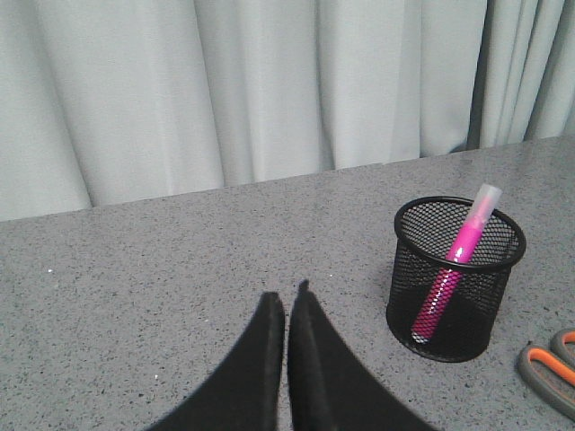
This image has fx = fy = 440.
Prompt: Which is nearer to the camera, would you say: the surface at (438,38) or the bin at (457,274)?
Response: The bin at (457,274)

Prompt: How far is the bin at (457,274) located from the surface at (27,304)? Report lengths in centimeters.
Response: 36 centimeters

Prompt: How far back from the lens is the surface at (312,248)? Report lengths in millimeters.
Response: 458 millimeters

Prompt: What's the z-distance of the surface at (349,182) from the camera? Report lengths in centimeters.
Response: 57 centimeters

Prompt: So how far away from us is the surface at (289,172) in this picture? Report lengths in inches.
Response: 23 inches

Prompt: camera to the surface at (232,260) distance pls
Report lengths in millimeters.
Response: 441 millimeters

